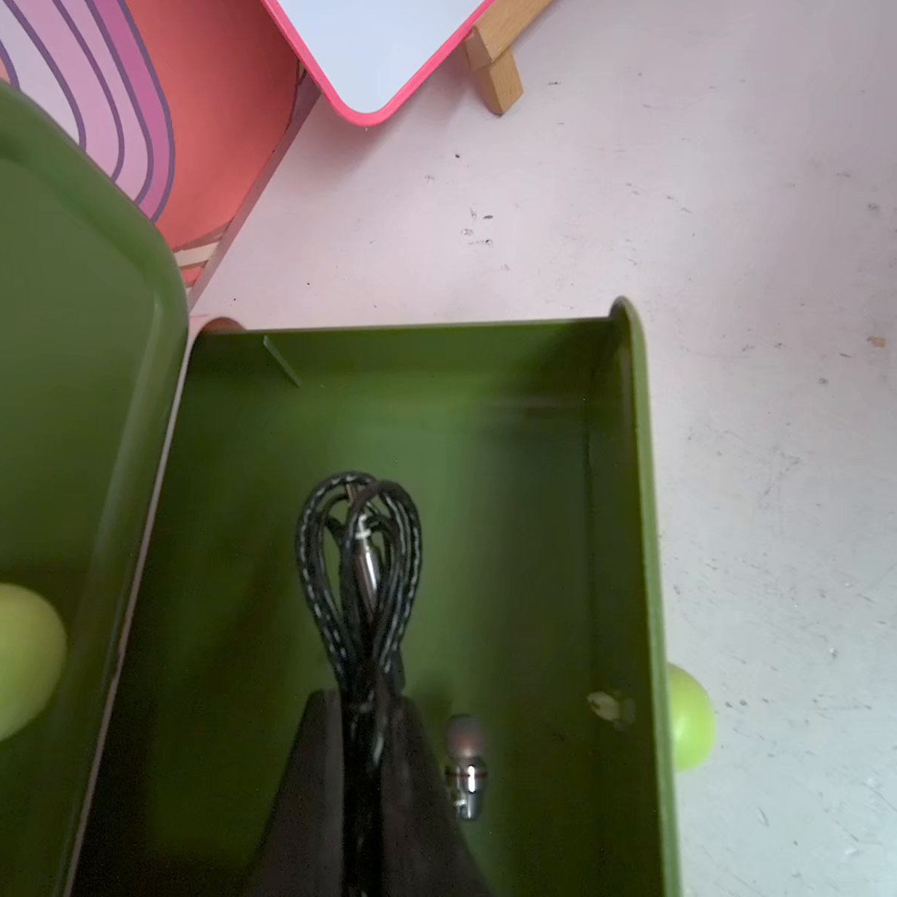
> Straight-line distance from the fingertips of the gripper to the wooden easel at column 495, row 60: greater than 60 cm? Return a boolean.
false
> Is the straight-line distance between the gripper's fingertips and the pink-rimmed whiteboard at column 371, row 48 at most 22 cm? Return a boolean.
false
